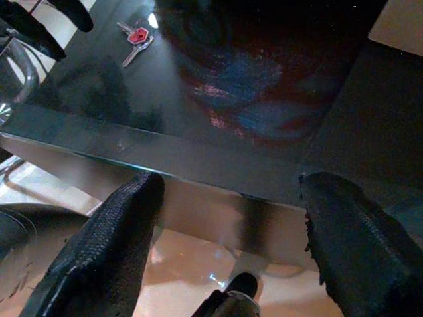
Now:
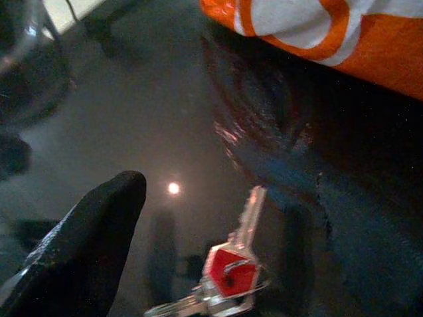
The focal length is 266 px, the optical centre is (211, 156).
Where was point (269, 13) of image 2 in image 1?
out of view
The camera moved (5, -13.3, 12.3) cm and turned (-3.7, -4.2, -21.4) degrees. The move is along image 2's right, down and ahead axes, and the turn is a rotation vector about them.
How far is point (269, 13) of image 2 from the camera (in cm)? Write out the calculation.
In image 1: out of view, so can't triangulate
Depth by eye: about 13.0 cm
